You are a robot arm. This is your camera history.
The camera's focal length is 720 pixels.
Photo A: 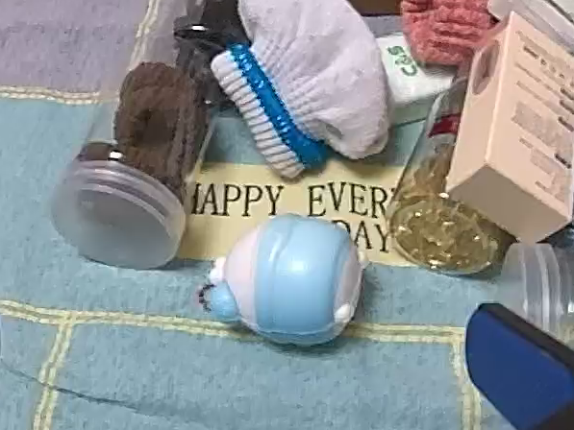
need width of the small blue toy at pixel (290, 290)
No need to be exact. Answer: 0.05m
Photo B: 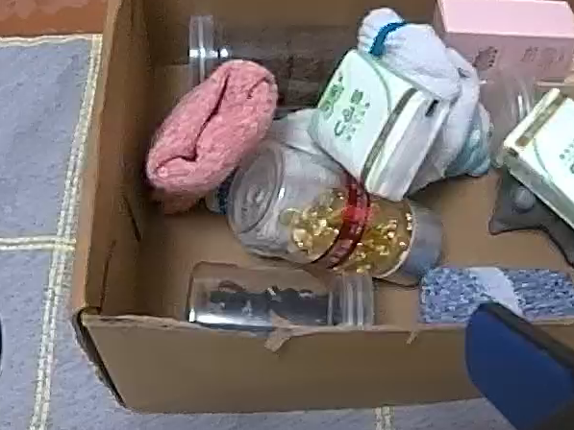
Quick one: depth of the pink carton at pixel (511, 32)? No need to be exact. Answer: 0.36m
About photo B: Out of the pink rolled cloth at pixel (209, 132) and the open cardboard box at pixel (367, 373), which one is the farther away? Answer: the pink rolled cloth
